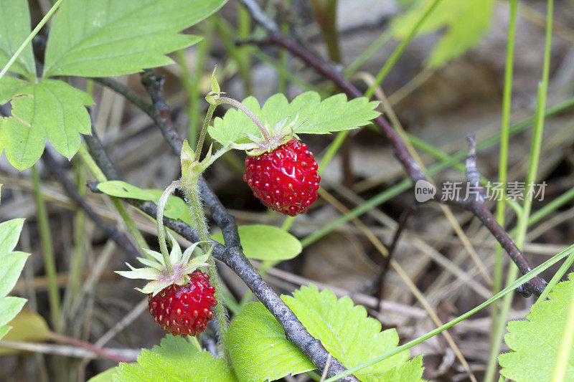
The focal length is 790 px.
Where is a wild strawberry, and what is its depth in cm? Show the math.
Position in the image: (176, 289)
Opposite edges: (150, 249), (199, 332)
Size in pixels = sqrt((199 - 150)^2 + (332 - 249)^2) = 96 px
Actual size: about 1.6 cm
Depth = focal length * actual size / size in pixels = 790 * 1.6 / 96 = 13.2 cm
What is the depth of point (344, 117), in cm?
14.2
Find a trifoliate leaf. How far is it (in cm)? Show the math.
Position in the image: (326, 327)
Opposite edges: (228, 334), (420, 357)
Size in pixels = sqrt((420 - 228)^2 + (357 - 334)^2) = 193 px
Actual size: about 3.3 cm
Depth = focal length * actual size / size in pixels = 790 * 3.3 / 193 = 13.5 cm
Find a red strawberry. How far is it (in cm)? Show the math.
Position in the image: (284, 178)
Opposite edges: (246, 158), (316, 194)
Size in pixels = sqrt((316 - 246)^2 + (194 - 158)^2) = 79 px
Actual size: about 1.3 cm
Depth = focal length * actual size / size in pixels = 790 * 1.3 / 79 = 13.0 cm
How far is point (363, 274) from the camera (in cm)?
24.2
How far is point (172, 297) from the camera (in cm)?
12.9
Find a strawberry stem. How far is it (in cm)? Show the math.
Position in the image: (212, 267)
Opposite edges: (191, 184), (229, 363)
Size in pixels = sqrt((229 - 191)^2 + (363 - 184)^2) = 183 px
Actual size: about 3.0 cm
Depth = focal length * actual size / size in pixels = 790 * 3.0 / 183 = 13.0 cm
